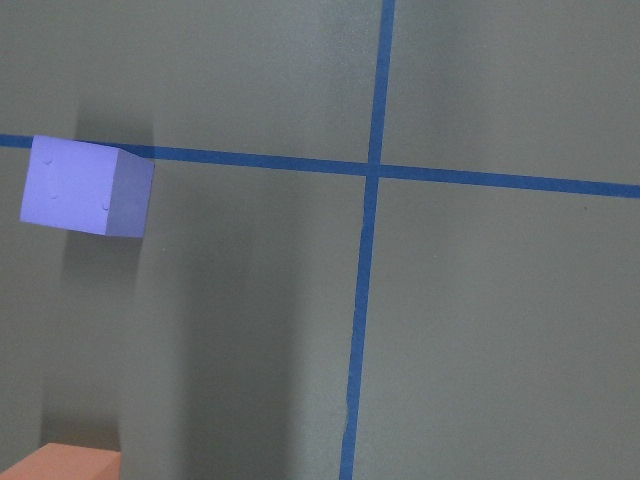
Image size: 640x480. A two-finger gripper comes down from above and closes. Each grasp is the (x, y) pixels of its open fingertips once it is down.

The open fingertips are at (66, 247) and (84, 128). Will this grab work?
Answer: Yes

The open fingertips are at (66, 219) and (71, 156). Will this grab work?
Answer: No

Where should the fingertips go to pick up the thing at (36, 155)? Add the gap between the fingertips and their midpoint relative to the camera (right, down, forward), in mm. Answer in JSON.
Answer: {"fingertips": [[58, 238], [123, 141]], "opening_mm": 86, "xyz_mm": [-169, -35, 340]}

